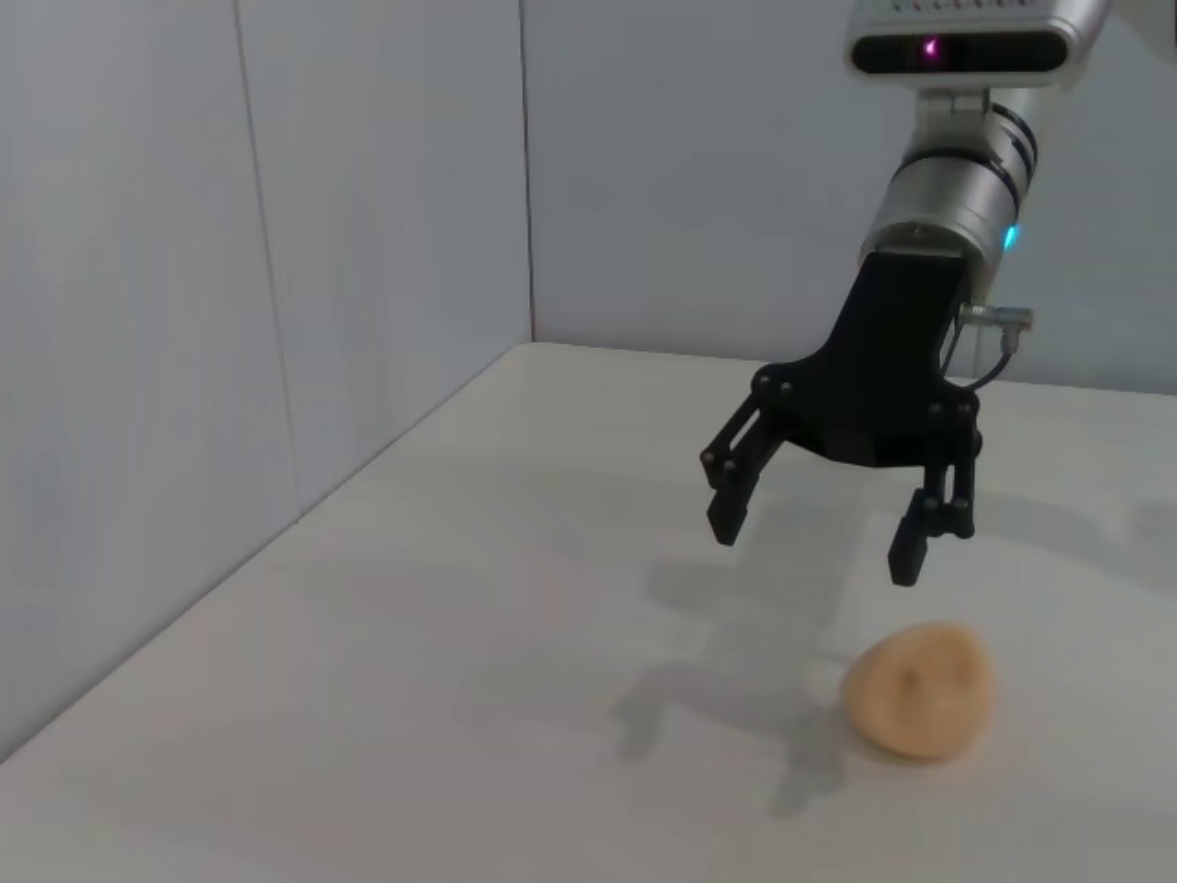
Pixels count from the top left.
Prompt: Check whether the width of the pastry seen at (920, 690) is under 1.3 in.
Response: No

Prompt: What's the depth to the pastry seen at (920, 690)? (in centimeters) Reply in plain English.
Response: In camera coordinates, the pastry seen at (920, 690) has a depth of 47.8 cm.

